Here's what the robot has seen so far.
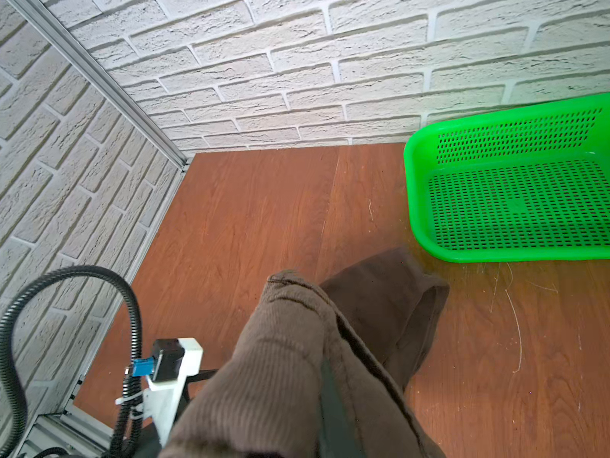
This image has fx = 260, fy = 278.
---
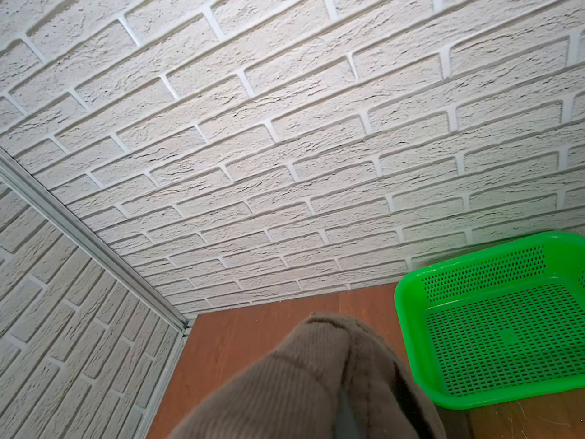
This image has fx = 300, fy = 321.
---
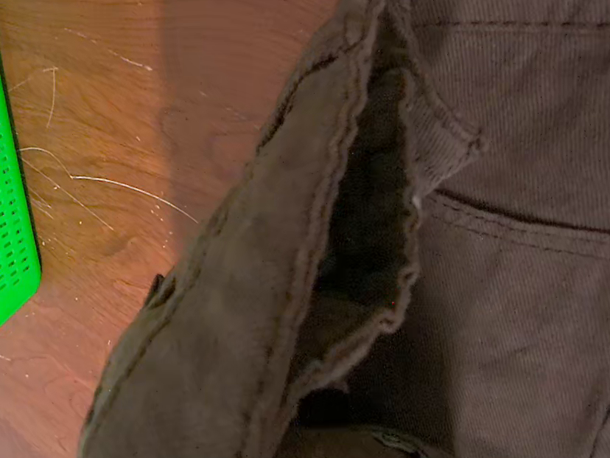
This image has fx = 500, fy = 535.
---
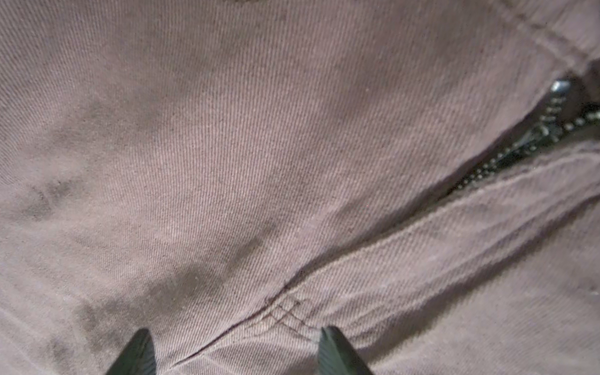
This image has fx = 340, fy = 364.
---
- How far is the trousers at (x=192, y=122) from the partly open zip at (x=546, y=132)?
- About 11.5cm
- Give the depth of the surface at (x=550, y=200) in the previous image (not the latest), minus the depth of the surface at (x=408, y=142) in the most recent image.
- 6.8cm
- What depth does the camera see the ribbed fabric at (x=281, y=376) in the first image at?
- About 6.9cm
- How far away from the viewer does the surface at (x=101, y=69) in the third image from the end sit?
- About 55.0cm
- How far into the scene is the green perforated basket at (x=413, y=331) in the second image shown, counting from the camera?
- About 58.5cm
